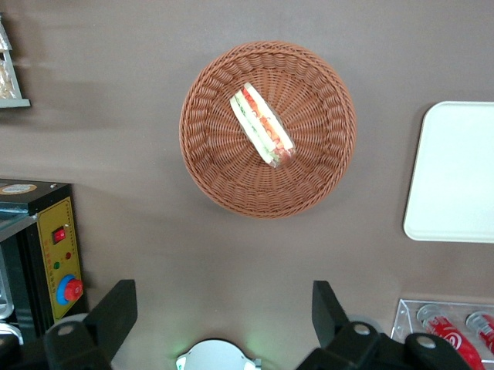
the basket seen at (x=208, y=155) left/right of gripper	left
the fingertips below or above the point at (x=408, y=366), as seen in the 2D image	above
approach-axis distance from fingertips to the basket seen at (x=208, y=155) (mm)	403
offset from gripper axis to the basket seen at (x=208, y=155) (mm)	60 left, 49 up
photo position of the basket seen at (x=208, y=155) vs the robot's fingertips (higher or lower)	higher
